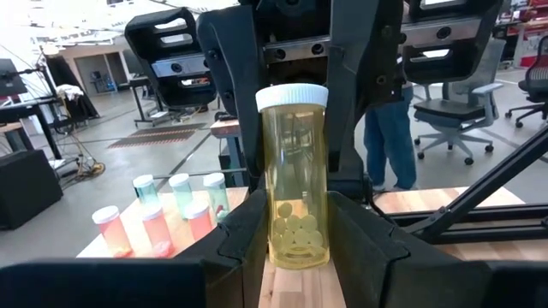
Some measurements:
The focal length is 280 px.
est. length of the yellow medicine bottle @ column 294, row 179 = 65 millimeters
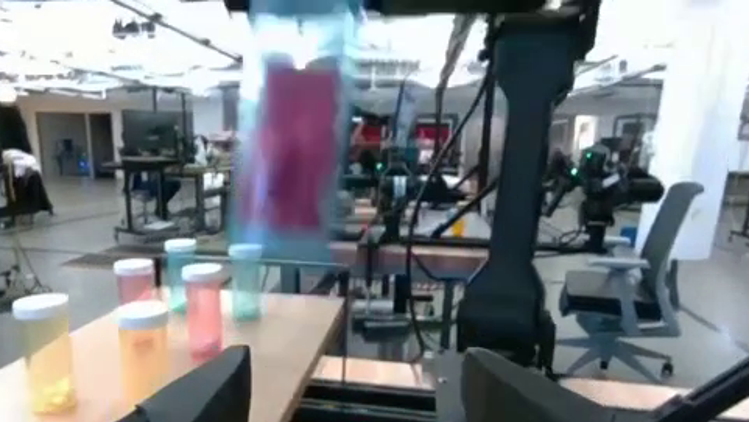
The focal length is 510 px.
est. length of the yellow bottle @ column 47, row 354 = 65 millimeters
